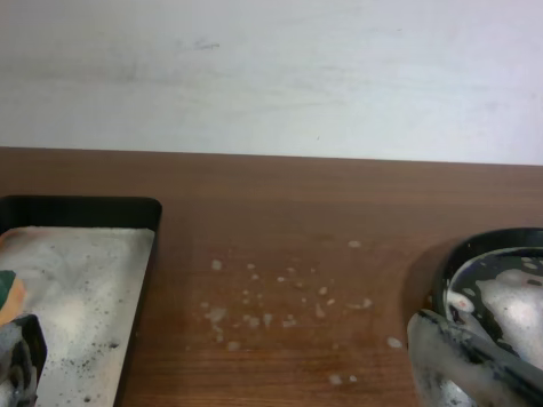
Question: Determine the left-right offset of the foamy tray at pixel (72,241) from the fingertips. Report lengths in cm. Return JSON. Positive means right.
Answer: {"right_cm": -16.6}

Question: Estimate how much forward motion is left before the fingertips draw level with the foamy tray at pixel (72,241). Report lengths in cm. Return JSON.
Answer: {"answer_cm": 26.4}

